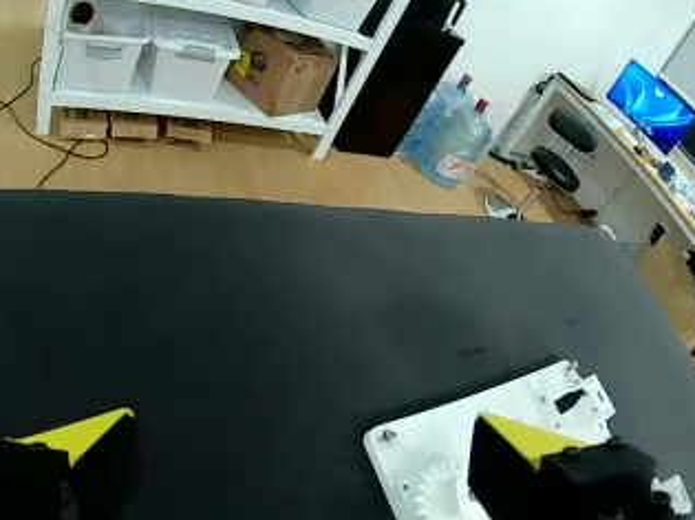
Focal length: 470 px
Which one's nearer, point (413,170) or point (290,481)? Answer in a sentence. When point (413,170) and point (290,481) are compared by distance to the camera, the closer is point (290,481).
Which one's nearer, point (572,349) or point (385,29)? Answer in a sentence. When point (572,349) and point (385,29) are compared by distance to the camera, the closer is point (572,349).
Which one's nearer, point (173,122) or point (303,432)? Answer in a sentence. When point (173,122) and point (303,432) are compared by distance to the camera, the closer is point (303,432).
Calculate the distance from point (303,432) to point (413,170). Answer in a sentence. The straight-line distance between point (303,432) and point (413,170) is 80.5 inches.
